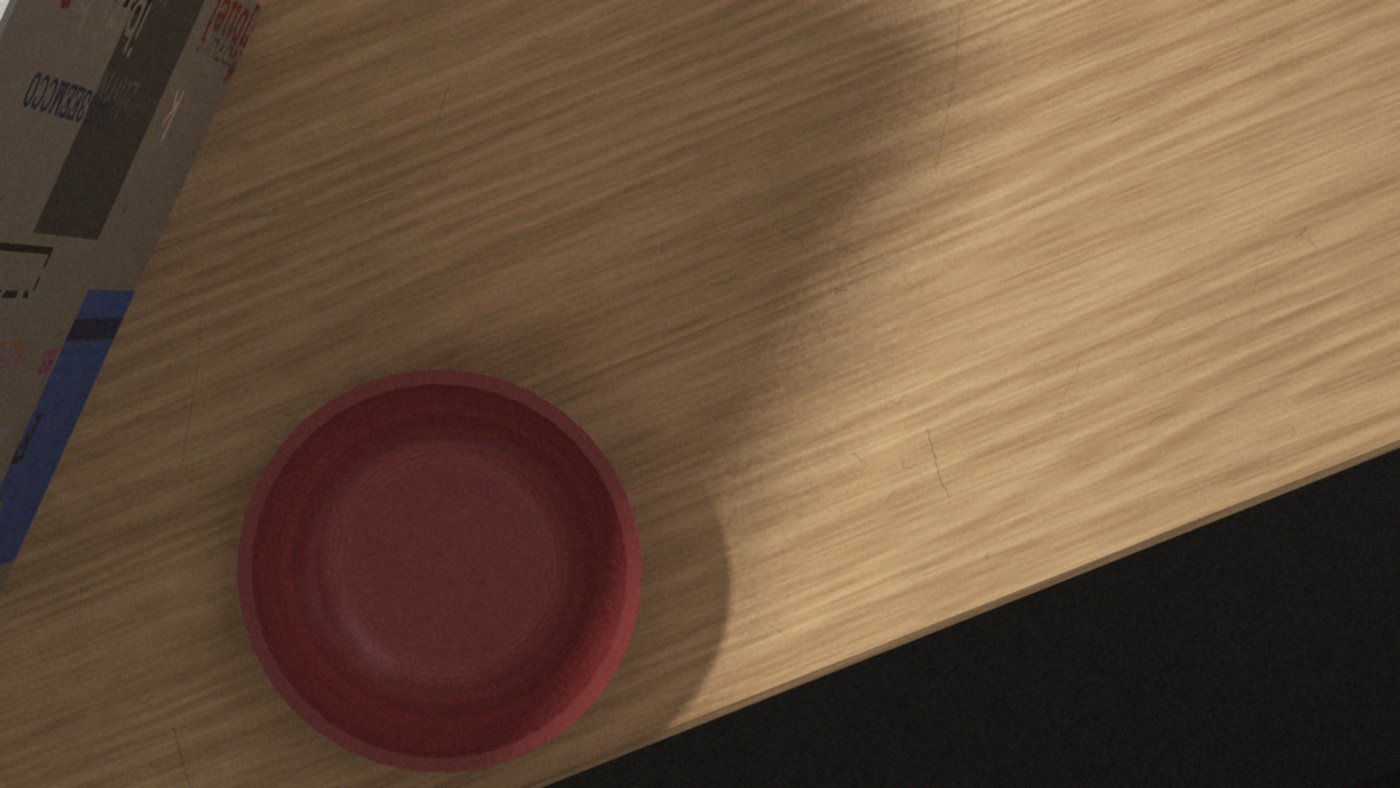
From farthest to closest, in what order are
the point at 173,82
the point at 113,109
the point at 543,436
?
the point at 543,436 > the point at 173,82 > the point at 113,109

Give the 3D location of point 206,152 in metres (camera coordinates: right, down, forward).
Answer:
(-0.105, -0.051, 0.506)

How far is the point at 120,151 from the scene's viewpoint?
1.460 ft

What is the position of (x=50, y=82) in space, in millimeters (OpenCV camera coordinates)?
(-105, -50, 385)

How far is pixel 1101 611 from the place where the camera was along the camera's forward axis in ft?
3.683

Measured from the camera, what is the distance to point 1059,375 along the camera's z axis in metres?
0.508

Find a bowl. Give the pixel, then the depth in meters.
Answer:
(439, 571), 0.505 meters

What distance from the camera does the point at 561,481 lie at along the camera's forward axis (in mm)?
499

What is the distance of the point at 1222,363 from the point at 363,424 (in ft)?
0.597

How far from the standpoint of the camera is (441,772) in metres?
0.489

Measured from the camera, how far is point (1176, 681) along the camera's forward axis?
3.687 feet

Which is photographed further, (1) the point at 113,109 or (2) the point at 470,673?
(2) the point at 470,673

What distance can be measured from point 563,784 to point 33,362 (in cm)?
70.3

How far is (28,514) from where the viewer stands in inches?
19.77

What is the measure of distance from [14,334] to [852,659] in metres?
0.189

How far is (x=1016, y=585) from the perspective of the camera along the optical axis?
509 mm

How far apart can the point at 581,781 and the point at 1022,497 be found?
65.0cm
